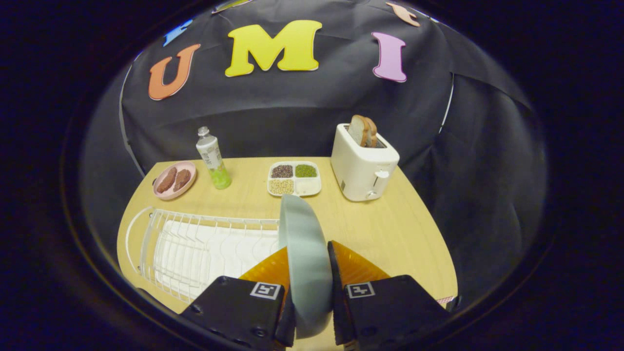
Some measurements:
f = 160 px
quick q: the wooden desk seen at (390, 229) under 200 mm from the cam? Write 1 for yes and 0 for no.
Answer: 0
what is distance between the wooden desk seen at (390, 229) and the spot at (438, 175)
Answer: 589 mm
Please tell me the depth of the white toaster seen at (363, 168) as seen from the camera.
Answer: 351 mm
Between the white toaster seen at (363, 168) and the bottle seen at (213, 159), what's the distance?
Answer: 382 mm
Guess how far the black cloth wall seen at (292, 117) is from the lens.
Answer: 563 mm
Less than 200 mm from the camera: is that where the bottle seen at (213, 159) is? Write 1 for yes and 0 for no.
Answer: 0
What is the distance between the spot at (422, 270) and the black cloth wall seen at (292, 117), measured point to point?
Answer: 709 mm
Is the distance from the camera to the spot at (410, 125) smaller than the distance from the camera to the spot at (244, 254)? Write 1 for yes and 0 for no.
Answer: 0
